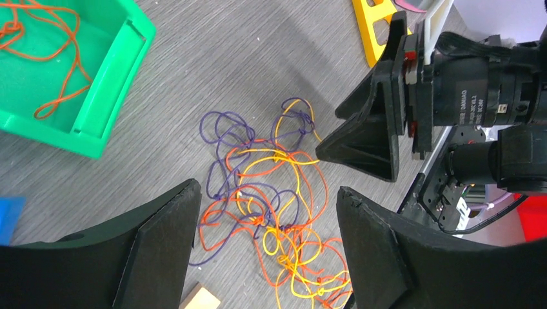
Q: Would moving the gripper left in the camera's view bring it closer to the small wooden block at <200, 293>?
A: Yes
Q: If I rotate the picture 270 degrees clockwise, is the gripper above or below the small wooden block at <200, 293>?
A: Above
